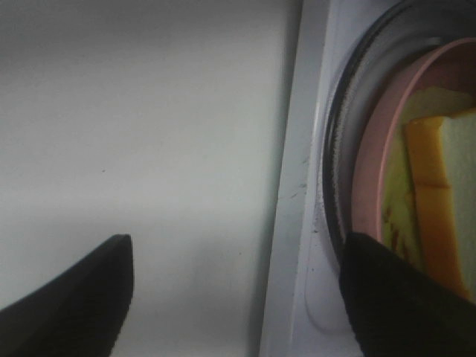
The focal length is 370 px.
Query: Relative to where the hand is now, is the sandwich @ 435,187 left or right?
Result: Should be right.
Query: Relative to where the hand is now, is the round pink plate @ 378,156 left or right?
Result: Should be right.
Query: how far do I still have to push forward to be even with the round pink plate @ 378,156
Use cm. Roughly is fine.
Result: About 9 cm along the axis.
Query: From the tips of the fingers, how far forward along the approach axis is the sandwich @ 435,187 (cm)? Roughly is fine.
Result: 9 cm in the pointing direction.
